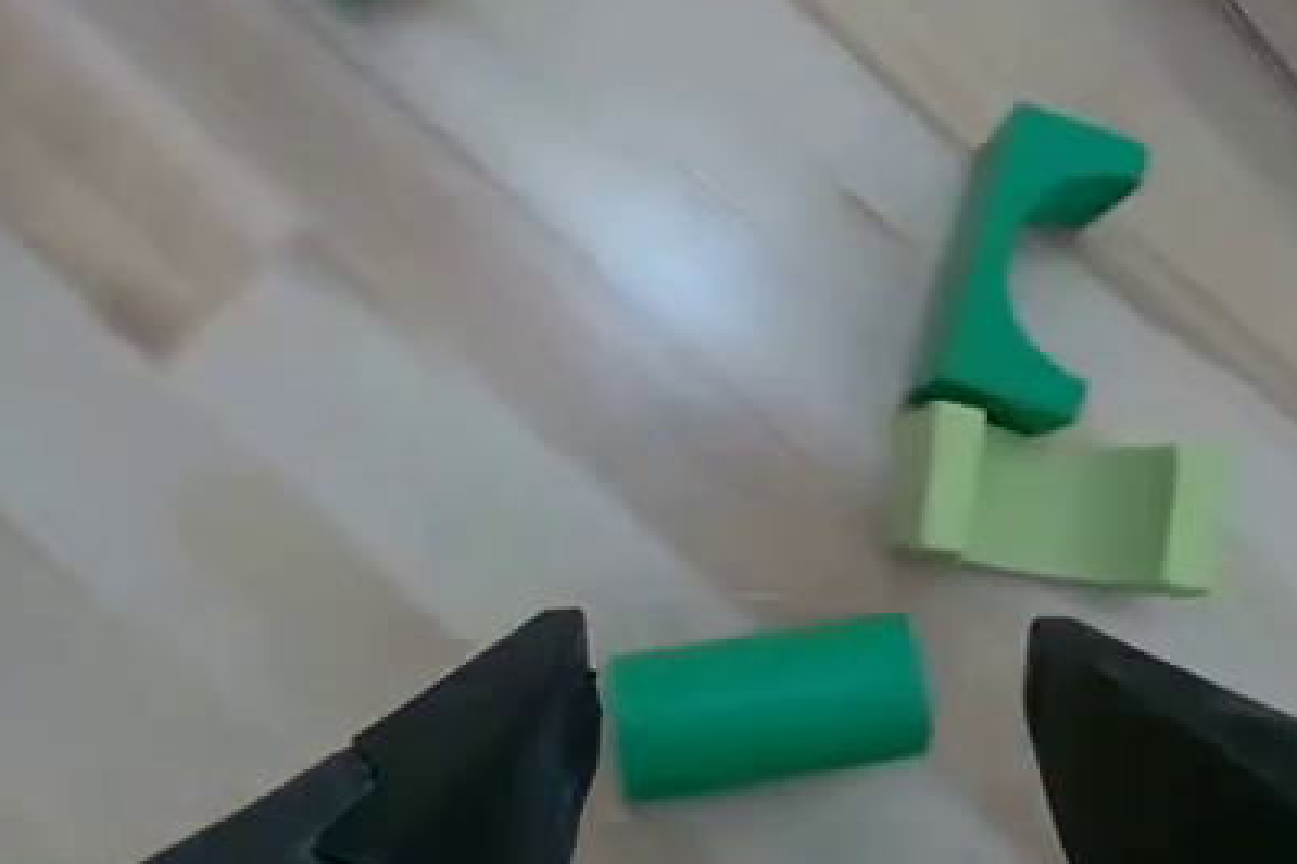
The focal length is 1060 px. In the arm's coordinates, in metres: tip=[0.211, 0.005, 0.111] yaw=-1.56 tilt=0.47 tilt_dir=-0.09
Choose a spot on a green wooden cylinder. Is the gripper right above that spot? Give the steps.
Green wooden cylinder: pixel (767, 709)
Going straight down, the gripper lands at: (752, 629)
Error right in the picture ≈ 0.002 m
Error up in the picture ≈ -0.015 m
Picture right, in the arm's axes = (cos(yaw), sin(yaw)) = (cos(-1.56), sin(-1.56)) = (0.011, -1.000)
Picture up, in the arm's axes = (-sin(yaw), cos(yaw)) = (1.000, 0.011)
Move = error right * picture right + error up * picture up = 0.002 * (0.011, -1.000) + (-0.015) * (1.000, 0.011) = (-0.015, -0.002) m
Target = tip + move = (0.211, 0.005) + (-0.015, -0.002) = (0.196, 0.003) m
Distance to move = sqrt((-0.015)^2 + (-0.002)^2) = 0.015 m
Lined up (within 0.02 m)? 0.015 < 0.02, so yes
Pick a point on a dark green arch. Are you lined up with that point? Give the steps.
Dark green arch: pixel (985, 282)
Going straight down, the gripper lands at: (752, 629)
Error right in the picture ≈ 0.046 m
Error up in the picture ≈ 0.069 m
Picture right, in the arm's axes = (cos(yaw), sin(yaw)) = (cos(-1.56), sin(-1.56)) = (0.011, -1.000)
Picture up, in the arm's axes = (-sin(yaw), cos(yaw)) = (1.000, 0.011)
Move = error right * picture right + error up * picture up = 0.046 * (0.011, -1.000) + 0.069 * (1.000, 0.011) = (0.070, -0.045) m
Target = tip + move = (0.211, 0.005) + (0.070, -0.045) = (0.281, -0.040) m
Distance to move = sqrt(0.070^2 + (-0.045)^2) = 0.083 m
Lined up (within 0.02 m)? 0.083 >= 0.02, so no
